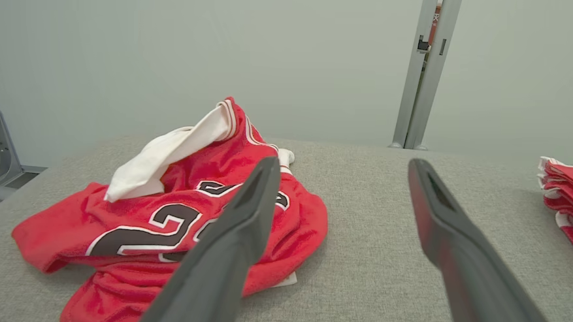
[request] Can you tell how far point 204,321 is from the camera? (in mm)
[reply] Depth: 64 mm.
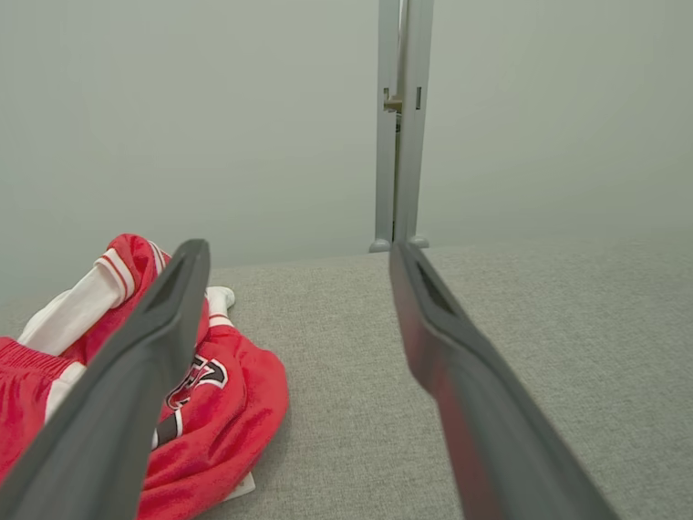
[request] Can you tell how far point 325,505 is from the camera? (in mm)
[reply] Depth: 239 mm.
